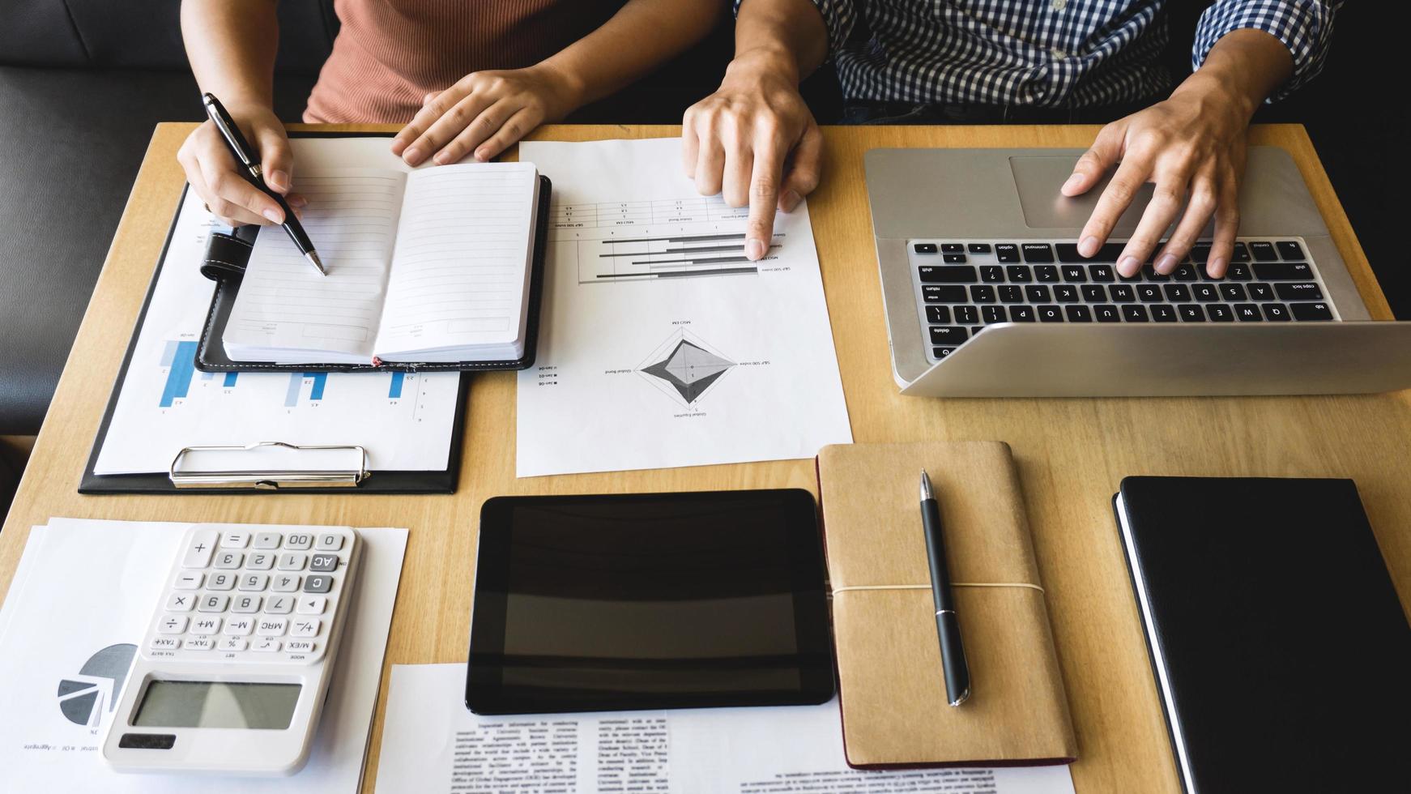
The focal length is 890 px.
- From the camera, how far is the open lined notebook located at [395, 270]? Don't use digits.
- Sixty centimetres.
- Guess how far the brown leather notebook located at [909, 611] is from the lens. Don't use digits.
- Forty-nine centimetres.
- Can you estimate how far the black tablet located at [650, 603] is from pixel [694, 645]? Don't use digits.
- Three centimetres.
